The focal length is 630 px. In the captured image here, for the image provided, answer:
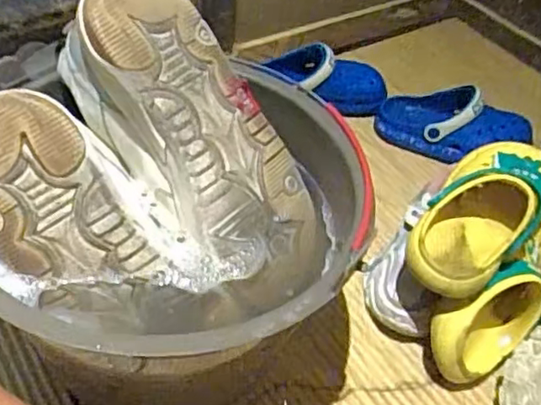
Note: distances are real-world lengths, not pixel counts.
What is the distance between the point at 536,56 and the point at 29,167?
2.326 ft

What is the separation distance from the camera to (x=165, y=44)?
417mm

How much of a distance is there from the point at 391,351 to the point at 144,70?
1.025 ft

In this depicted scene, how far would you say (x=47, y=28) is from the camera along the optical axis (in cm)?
66.6

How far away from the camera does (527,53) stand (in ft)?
2.782

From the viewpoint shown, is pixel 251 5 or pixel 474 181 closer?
pixel 474 181

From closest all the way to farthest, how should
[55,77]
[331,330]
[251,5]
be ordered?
[55,77], [331,330], [251,5]

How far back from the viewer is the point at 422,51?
0.854 meters

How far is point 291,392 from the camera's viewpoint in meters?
0.498

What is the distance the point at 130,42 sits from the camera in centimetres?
40.1

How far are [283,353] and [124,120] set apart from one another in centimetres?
23.3

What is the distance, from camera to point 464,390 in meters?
0.509

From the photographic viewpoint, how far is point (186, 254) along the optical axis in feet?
1.394

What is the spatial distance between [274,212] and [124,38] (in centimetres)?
15.8

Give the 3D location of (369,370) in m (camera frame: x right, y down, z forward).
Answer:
(0.082, 0.139, 0.519)

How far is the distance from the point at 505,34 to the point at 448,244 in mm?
461

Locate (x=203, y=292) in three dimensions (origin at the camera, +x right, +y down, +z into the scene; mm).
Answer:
(-44, 59, 410)

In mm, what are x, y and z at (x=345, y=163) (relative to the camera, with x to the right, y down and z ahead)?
(57, -30, 477)

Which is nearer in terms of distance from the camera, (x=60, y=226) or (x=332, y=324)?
(x=60, y=226)

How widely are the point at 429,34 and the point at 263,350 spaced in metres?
0.528

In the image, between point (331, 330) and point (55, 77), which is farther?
point (331, 330)

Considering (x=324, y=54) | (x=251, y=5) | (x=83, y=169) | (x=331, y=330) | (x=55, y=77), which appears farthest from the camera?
(x=251, y=5)

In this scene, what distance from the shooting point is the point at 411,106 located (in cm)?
72.3
